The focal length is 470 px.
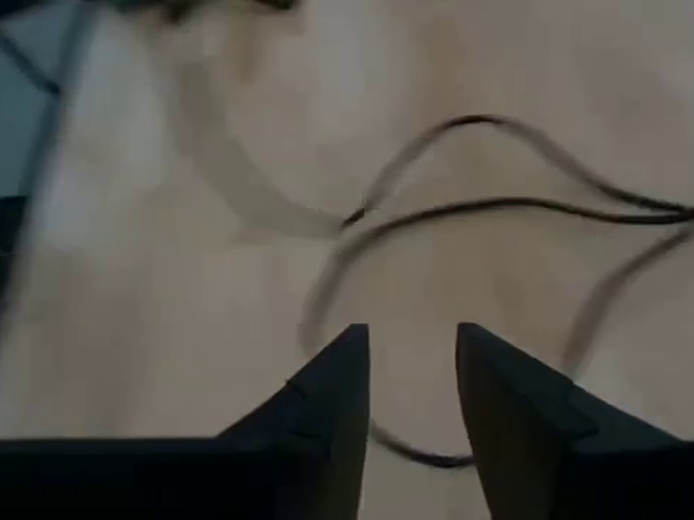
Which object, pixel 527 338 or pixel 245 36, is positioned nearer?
pixel 527 338

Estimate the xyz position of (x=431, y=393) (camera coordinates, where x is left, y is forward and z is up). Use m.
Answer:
(-0.039, 0.216, -0.062)

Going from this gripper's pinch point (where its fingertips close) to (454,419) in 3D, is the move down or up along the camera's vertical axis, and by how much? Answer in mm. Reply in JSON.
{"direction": "down", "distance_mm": 54}

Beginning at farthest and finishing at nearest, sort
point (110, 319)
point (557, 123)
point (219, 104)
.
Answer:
point (219, 104)
point (110, 319)
point (557, 123)

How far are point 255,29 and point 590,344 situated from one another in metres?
0.375

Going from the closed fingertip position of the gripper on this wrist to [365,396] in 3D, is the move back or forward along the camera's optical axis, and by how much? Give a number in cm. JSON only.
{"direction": "back", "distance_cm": 2.3}

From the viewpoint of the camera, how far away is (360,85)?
0.343 metres

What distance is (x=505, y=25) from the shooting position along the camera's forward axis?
12.81 inches

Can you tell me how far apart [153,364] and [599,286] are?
24.6cm

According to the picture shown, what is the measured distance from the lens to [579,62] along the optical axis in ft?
0.951

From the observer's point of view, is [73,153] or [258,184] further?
[73,153]

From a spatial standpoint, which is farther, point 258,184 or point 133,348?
point 258,184

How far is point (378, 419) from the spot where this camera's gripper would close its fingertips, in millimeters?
128

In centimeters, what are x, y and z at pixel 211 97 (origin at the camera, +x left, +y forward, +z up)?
(11.1, 39.3, 13.4)

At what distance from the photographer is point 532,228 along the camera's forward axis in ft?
0.802

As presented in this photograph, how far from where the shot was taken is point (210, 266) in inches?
12.06

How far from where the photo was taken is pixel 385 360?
232mm

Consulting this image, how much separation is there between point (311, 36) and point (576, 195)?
256 millimetres

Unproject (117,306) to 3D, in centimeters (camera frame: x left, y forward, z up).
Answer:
(15.1, 31.6, -3.1)

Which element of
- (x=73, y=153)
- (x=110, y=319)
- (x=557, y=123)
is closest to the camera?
(x=557, y=123)

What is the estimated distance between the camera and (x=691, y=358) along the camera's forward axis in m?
0.188

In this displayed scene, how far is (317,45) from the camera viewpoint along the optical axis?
381mm

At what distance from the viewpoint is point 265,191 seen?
323 millimetres

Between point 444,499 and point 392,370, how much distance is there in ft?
0.199

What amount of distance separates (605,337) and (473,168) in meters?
0.122

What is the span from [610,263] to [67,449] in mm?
237

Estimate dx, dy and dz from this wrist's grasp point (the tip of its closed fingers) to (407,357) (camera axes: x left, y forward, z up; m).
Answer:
(-0.014, 0.120, -0.028)
